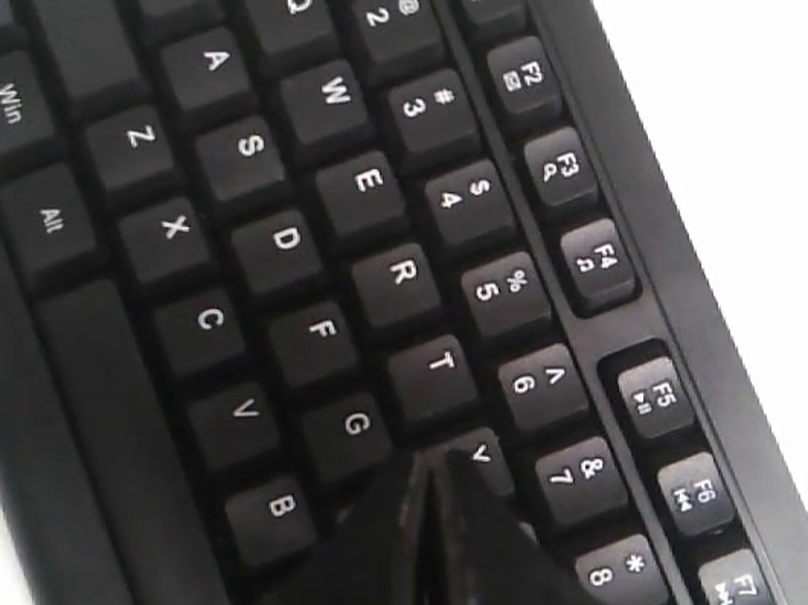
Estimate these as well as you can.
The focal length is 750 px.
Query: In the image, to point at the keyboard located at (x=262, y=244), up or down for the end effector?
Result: From the wrist cam's viewpoint, getting the tool on the keyboard located at (x=262, y=244) means going up.
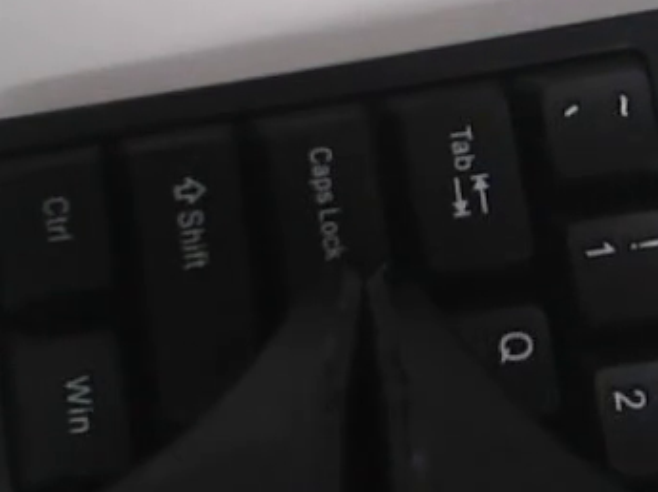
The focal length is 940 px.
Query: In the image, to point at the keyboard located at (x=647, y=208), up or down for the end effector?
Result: From the wrist cam's viewpoint, getting the tool on the keyboard located at (x=647, y=208) means going up.
